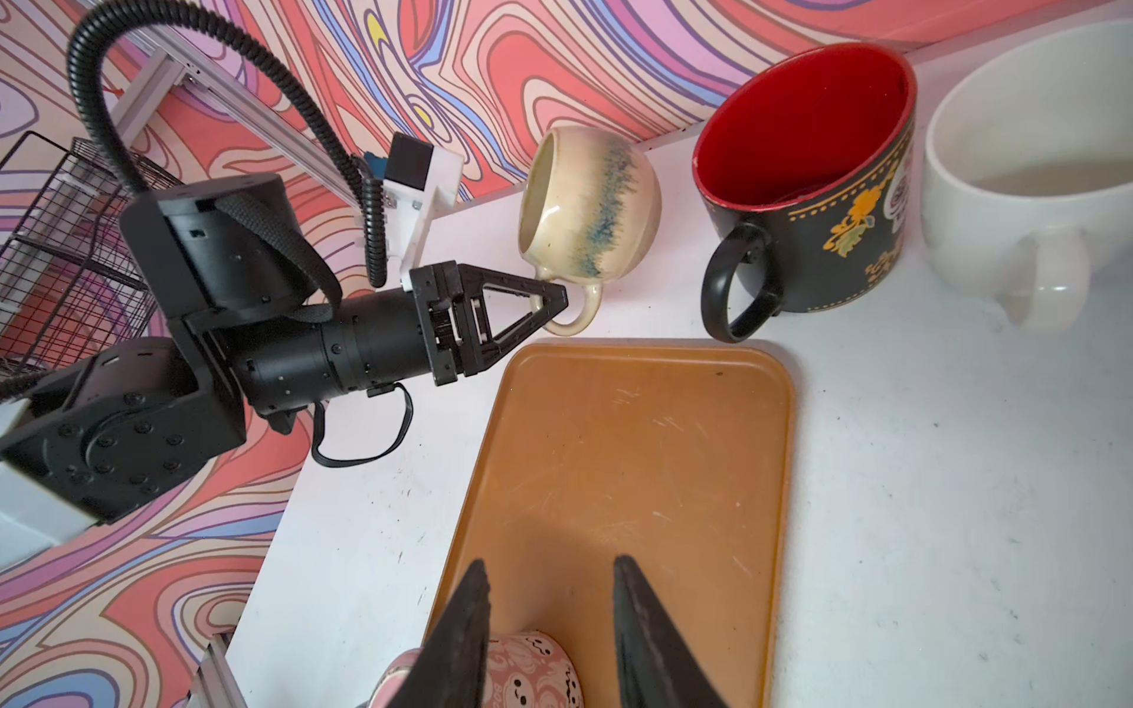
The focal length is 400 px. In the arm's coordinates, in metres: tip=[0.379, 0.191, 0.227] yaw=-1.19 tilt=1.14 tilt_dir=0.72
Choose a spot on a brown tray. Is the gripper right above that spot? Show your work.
Brown tray: pixel (635, 453)
Going straight down, the gripper lands at: (740, 600)
Offset right in the image ≈ -0.055 m
Offset up in the image ≈ 0.095 m
Image right, in the arm's axes = (cos(yaw), sin(yaw)) = (cos(-1.19), sin(-1.19)) = (0.372, -0.928)
Image up, in the arm's axes = (-sin(yaw), cos(yaw)) = (0.928, 0.372)
Move = offset right * image right + offset up * image up = -0.055 * (0.372, -0.928) + 0.095 * (0.928, 0.372) = (0.068, 0.086) m
Target = tip + move = (0.379, 0.191) + (0.068, 0.086) = (0.447, 0.277) m
Distance to move = sqrt(0.068^2 + 0.086^2) = 0.110 m
Lined up (within 0.02 m)? 0.110 >= 0.02, so no
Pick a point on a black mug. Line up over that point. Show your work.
Black mug: pixel (820, 249)
Going straight down, the gripper lands at: (740, 600)
Offset right in the image ≈ 0.099 m
Offset up in the image ≈ 0.153 m
Image right, in the arm's axes = (cos(yaw), sin(yaw)) = (cos(-1.19), sin(-1.19)) = (0.372, -0.928)
Image up, in the arm's axes = (-sin(yaw), cos(yaw)) = (0.928, 0.372)
Move = offset right * image right + offset up * image up = 0.099 * (0.372, -0.928) + 0.153 * (0.928, 0.372) = (0.179, -0.035) m
Target = tip + move = (0.379, 0.191) + (0.179, -0.035) = (0.558, 0.156) m
Distance to move = sqrt(0.179^2 + (-0.035)^2) = 0.182 m
Lined up before the move (within 0.02 m)? 0.182 >= 0.02, so no
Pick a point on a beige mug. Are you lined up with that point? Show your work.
Beige mug: pixel (592, 193)
Going straight down, the gripper lands at: (740, 600)
Offset right in the image ≈ -0.002 m
Offset up in the image ≈ 0.199 m
Image right, in the arm's axes = (cos(yaw), sin(yaw)) = (cos(-1.19), sin(-1.19)) = (0.372, -0.928)
Image up, in the arm's axes = (-sin(yaw), cos(yaw)) = (0.928, 0.372)
Move = offset right * image right + offset up * image up = -0.002 * (0.372, -0.928) + 0.199 * (0.928, 0.372) = (0.184, 0.076) m
Target = tip + move = (0.379, 0.191) + (0.184, 0.076) = (0.563, 0.267) m
Distance to move = sqrt(0.184^2 + 0.076^2) = 0.199 m
Lined up (within 0.02 m)? 0.199 >= 0.02, so no
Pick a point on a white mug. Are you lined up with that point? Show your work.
White mug: pixel (1009, 244)
Going straight down, the gripper lands at: (740, 600)
Offset right in the image ≈ 0.157 m
Offset up in the image ≈ 0.118 m
Image right, in the arm's axes = (cos(yaw), sin(yaw)) = (cos(-1.19), sin(-1.19)) = (0.372, -0.928)
Image up, in the arm's axes = (-sin(yaw), cos(yaw)) = (0.928, 0.372)
Move = offset right * image right + offset up * image up = 0.157 * (0.372, -0.928) + 0.118 * (0.928, 0.372) = (0.168, -0.102) m
Target = tip + move = (0.379, 0.191) + (0.168, -0.102) = (0.547, 0.089) m
Distance to move = sqrt(0.168^2 + (-0.102)^2) = 0.197 m
Lined up (within 0.02 m)? 0.197 >= 0.02, so no
